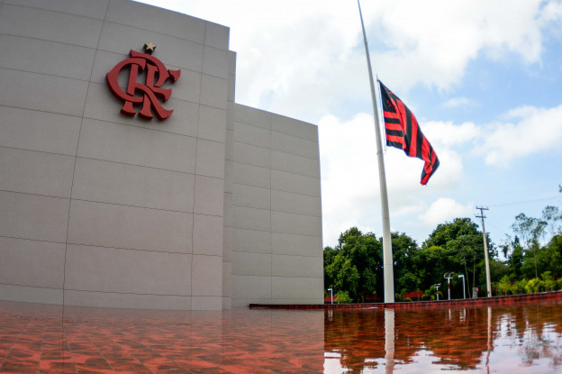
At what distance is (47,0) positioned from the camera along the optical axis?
12233mm

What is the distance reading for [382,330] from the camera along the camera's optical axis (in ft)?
20.3

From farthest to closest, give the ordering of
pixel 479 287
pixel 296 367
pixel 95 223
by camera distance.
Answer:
pixel 479 287 > pixel 95 223 > pixel 296 367

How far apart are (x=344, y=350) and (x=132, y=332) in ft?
10.4

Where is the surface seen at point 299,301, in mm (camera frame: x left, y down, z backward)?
(-895, 5855, -17858)

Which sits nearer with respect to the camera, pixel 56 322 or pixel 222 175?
pixel 56 322

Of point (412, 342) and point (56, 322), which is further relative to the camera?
point (56, 322)

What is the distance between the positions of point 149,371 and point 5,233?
1018cm

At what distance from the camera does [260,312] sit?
40.6ft

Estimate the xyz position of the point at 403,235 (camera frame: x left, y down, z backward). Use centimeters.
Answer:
(-1567, 648, -4714)

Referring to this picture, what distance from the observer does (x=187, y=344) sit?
431 centimetres

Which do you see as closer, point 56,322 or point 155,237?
point 56,322

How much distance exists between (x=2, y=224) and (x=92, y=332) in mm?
7767

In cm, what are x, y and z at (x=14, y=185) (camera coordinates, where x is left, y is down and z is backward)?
(812, -4, -1040)

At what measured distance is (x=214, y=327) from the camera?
6.51 metres

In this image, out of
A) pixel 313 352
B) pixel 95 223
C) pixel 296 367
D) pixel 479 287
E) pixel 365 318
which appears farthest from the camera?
pixel 479 287

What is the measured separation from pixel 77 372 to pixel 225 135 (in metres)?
11.8

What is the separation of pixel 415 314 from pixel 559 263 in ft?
16.3

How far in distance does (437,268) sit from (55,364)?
48419mm

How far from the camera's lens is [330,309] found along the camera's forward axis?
14436mm

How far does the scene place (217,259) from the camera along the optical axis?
40.9ft

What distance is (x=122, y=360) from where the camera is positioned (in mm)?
3139

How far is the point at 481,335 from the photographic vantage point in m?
4.75
